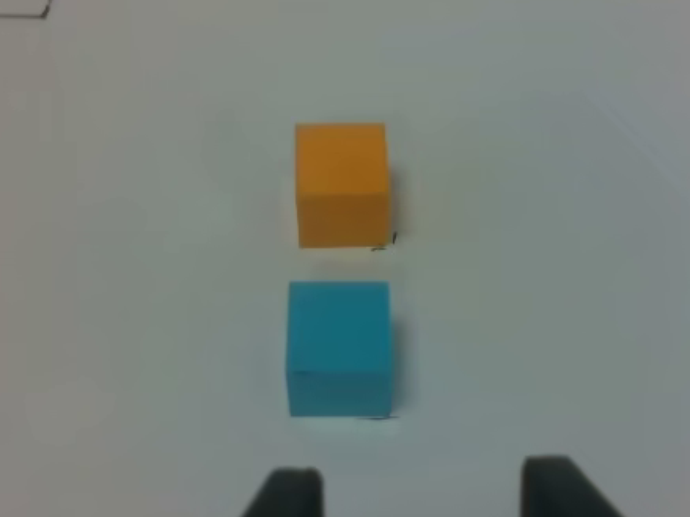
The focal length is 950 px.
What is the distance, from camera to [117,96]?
49.7cm

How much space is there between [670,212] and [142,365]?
254mm

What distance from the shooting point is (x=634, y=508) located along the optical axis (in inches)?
14.55

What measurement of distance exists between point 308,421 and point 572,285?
0.136 m

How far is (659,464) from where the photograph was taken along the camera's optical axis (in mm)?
380

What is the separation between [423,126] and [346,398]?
168 millimetres

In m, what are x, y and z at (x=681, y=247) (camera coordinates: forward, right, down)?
(0.442, 0.156, -0.005)

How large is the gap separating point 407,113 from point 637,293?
0.486 ft

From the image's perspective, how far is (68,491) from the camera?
376 mm

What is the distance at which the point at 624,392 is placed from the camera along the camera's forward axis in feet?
1.308

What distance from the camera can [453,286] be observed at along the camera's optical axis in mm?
430

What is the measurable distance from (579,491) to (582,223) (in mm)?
358

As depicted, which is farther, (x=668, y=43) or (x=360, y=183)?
(x=668, y=43)

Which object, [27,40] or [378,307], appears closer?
[378,307]

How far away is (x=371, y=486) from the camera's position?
37.5cm

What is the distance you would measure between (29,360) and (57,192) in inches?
3.57

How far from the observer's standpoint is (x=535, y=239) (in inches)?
17.51

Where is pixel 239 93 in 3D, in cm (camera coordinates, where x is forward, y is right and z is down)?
(49.9, -5.4, -8.5)

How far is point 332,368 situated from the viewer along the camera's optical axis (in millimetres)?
361

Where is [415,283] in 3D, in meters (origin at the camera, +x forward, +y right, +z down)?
(0.431, 0.032, 0.011)

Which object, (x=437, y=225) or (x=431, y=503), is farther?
(x=437, y=225)
